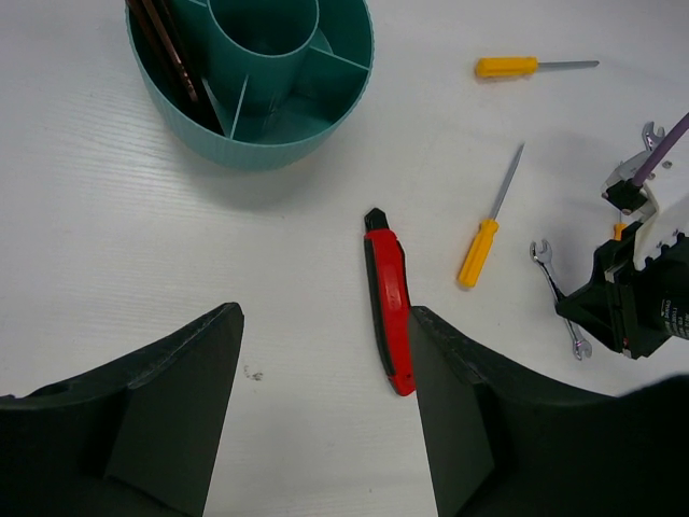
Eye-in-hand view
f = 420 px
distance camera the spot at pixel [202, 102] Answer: That's 27.8 cm.
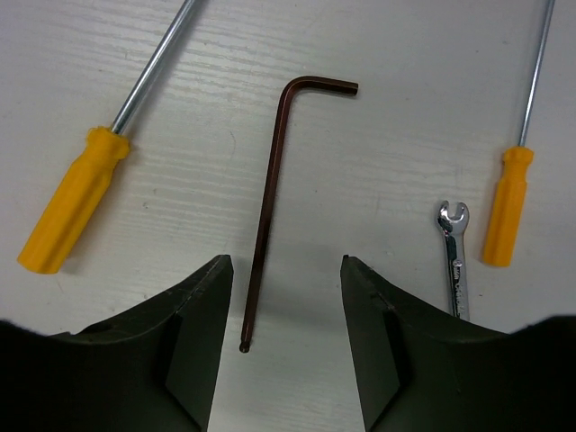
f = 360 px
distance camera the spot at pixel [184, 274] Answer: That's 16.1 cm.
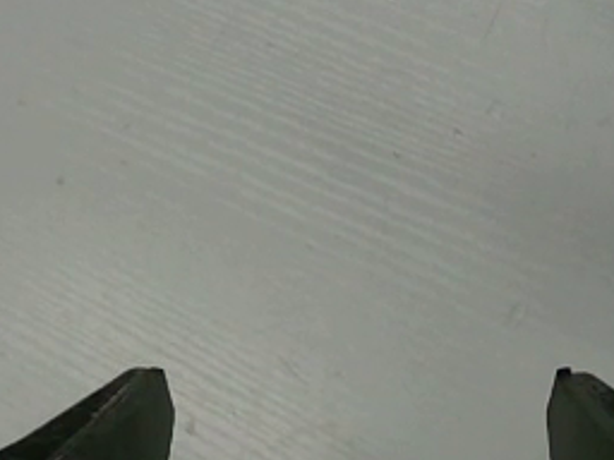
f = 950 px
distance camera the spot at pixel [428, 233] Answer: That's 23.3 cm.
